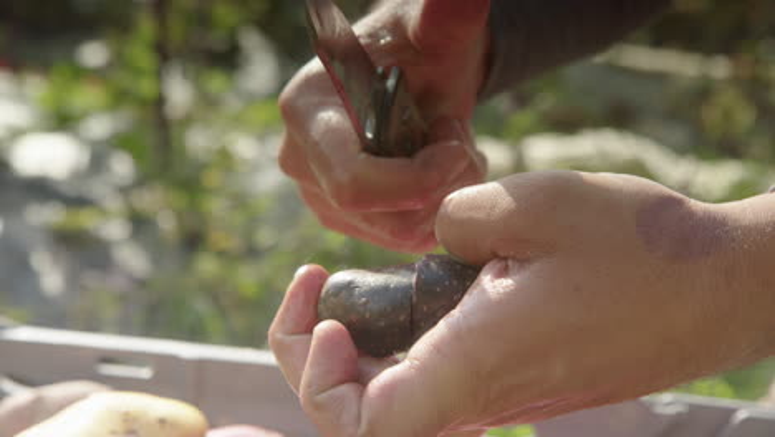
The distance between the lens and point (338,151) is fifty-five centimetres.
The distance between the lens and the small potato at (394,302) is forty-eight centimetres.
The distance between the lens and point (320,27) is fifty-two centimetres.
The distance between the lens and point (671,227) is forty-three centimetres.
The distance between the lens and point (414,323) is forty-seven centimetres.
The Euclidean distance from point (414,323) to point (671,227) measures nine centimetres.
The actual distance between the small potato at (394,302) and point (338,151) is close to nine centimetres.
